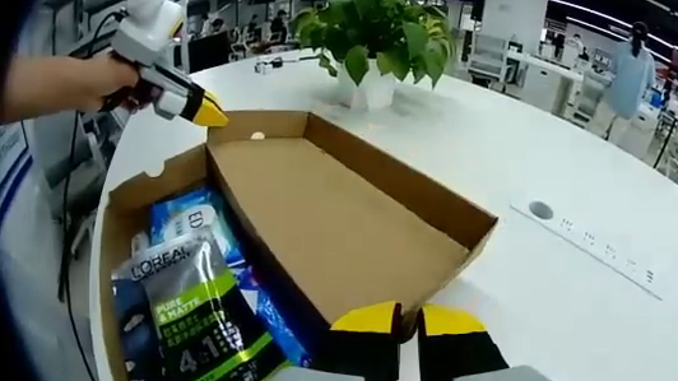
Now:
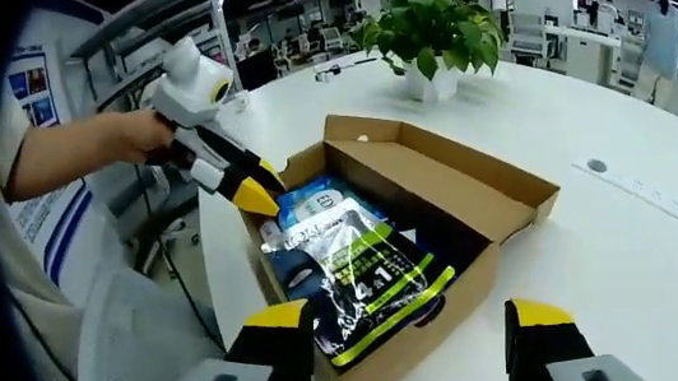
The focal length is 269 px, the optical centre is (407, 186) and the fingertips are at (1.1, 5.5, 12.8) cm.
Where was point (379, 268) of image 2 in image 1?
[207, 336]
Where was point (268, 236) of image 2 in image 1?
[135, 252]
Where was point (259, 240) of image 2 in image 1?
[124, 256]
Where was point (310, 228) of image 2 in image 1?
[158, 258]
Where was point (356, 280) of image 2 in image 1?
[182, 345]
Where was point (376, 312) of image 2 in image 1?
out of view
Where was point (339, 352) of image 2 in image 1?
out of view
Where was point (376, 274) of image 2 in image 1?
[203, 344]
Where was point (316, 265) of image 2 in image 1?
[149, 312]
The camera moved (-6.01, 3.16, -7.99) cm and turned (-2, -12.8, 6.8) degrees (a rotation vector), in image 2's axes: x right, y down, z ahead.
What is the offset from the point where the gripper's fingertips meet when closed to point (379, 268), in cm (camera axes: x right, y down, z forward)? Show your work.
Match in image 1: (207, 336)
Lens distortion: too large to triangulate
Depth ≈ 21.9 cm
Right of the camera ≈ -2.4 cm
Down from the camera ≈ 7.0 cm
From the fingertips = (right, down, depth) − fingertips = (-2.4, 7.0, 21.9) − (1.1, 5.5, 12.8) = (-3.5, 1.5, 9.1) cm
Would closing now pinch that exact spot? no
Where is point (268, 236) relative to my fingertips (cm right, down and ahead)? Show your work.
Match in image 1: (135, 252)
Lens distortion: too large to triangulate
Depth ≈ 31.4 cm
Right of the camera ≈ -18.3 cm
Down from the camera ≈ 6.6 cm
From the fingertips = (right, down, depth) − fingertips = (-18.3, 6.6, 31.4) − (1.1, 5.5, 12.8) = (-19.4, 1.1, 18.6) cm
Would closing now pinch that exact spot? no
